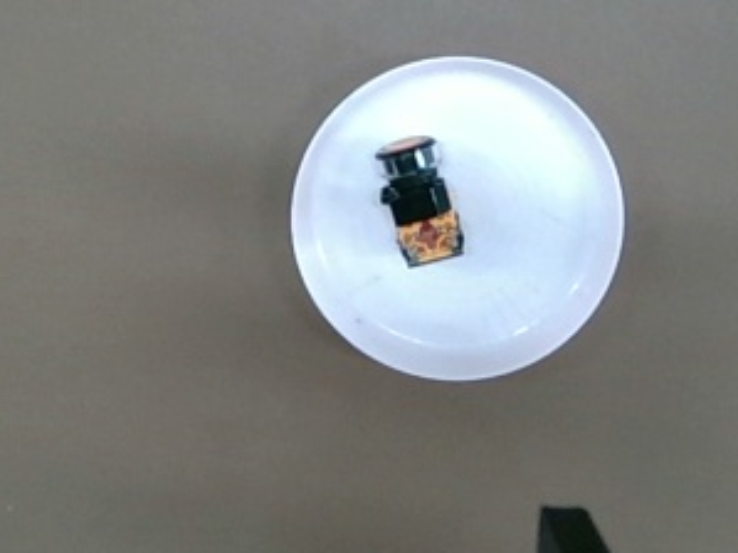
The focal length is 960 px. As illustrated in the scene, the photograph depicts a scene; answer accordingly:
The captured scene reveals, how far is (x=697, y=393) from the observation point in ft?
1.89

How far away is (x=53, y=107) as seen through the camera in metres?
0.55

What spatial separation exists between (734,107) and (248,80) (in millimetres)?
274

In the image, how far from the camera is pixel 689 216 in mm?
550

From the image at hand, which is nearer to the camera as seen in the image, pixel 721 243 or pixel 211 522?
pixel 721 243

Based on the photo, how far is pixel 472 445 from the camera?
0.59 metres

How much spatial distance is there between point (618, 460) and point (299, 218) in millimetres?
240

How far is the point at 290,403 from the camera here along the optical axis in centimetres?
59.3

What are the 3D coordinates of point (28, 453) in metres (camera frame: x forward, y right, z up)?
(0.612, -0.217, -0.112)

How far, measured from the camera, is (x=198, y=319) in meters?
0.58

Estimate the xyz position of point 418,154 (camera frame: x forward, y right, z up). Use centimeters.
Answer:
(51.6, 2.6, 6.7)

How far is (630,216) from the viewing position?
552 millimetres

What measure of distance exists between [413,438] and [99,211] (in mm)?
234

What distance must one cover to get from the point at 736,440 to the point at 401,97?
0.28 m

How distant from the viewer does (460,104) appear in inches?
21.03

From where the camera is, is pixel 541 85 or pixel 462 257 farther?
pixel 462 257

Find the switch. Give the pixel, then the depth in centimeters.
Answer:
(418, 198), 52.1 centimeters

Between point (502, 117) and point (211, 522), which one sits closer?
point (502, 117)
